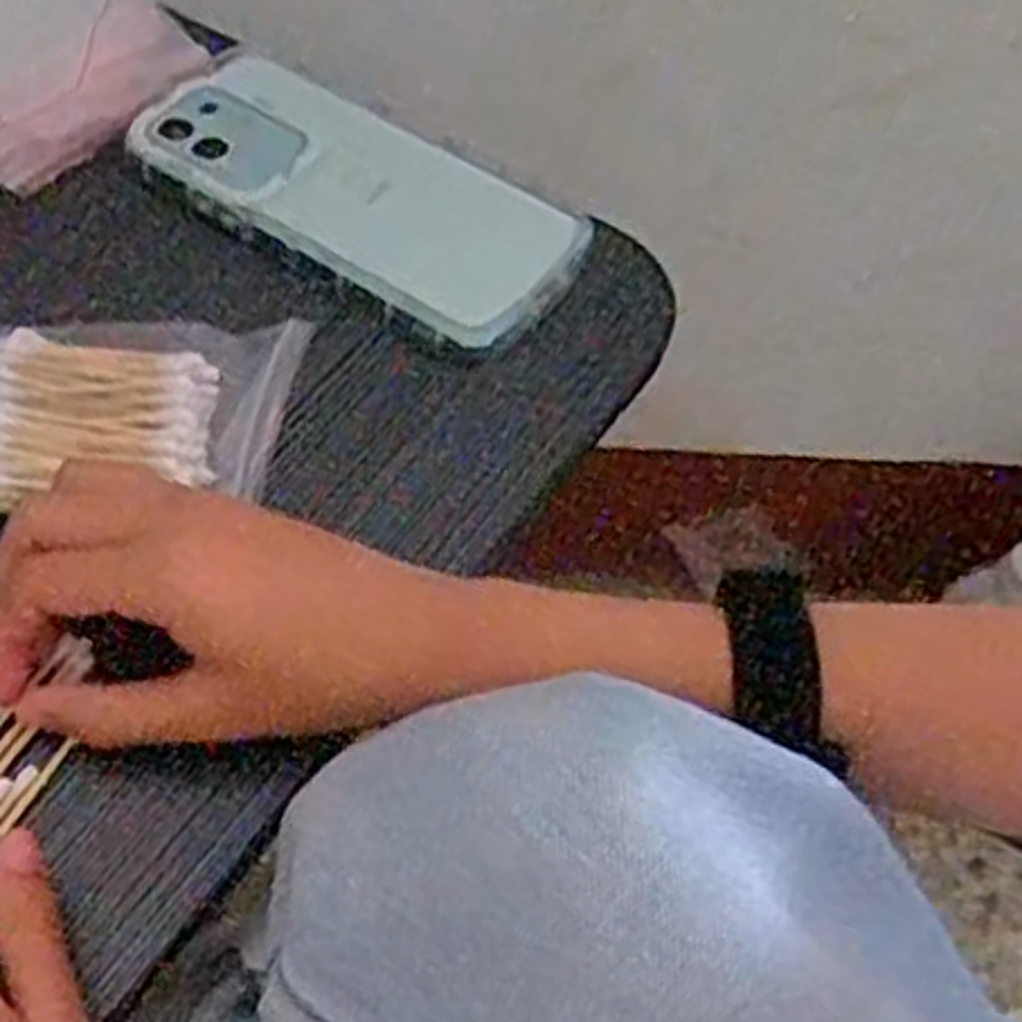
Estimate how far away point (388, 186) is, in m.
0.464
